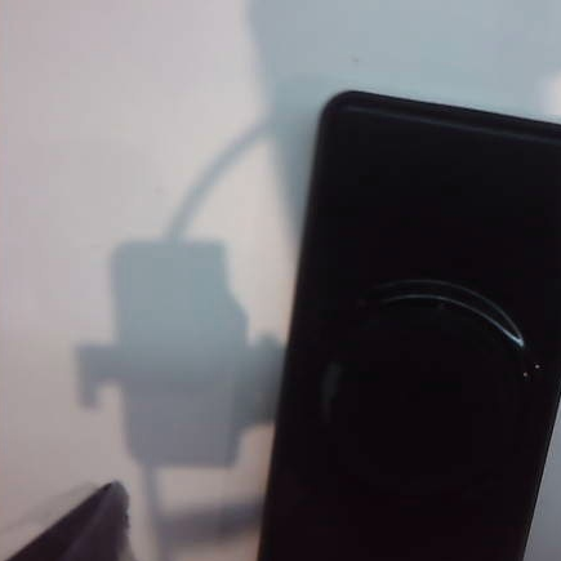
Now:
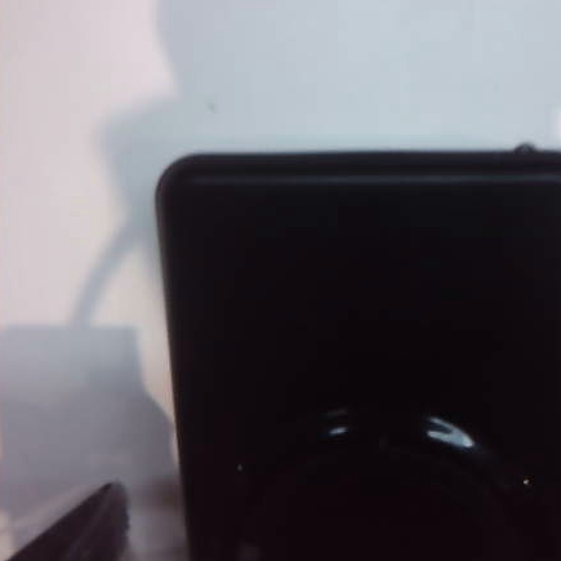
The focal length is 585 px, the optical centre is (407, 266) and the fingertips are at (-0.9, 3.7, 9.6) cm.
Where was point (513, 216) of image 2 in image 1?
[558, 168]
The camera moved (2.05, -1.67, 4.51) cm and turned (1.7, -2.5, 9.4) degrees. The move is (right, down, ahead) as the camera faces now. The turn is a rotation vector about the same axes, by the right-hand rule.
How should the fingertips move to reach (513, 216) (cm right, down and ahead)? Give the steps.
In image 1: (558, 168)
Lens distortion: small
With the camera's turn undone = (558, 168) rotated by (-1.7, 2.5, -9.4) degrees = (568, 159)
Disparity in y = 159 - 216 = -57 px
Pixels from centre = 159 - 266 = -107 px
Depth = (focal length × move down - pixels from centre × move ahead) / disparity = (585 × (-1.67) - (-107) × 4.51) / (-57) = (-976.95 - (-482.57)) / (-57) = -494.38 / (-57) = 8.7 cm
Right of the camera = (x - centre x) × depth / focal length = (513 - 407) × 8.7 / 585 = 1.6 cm
Down from the camera = (y - centre y) × depth / focal length = (216 - 266) × 8.7 / 585 = -0.7 cm
From the fingertips = (right, down, depth) - fingertips = (1.6, -0.7, 8.7) - (-0.9, 3.7, 9.6) = (2.5, -4.4, -0.9) cm
If I closed now, would that point be between the fingertips? no
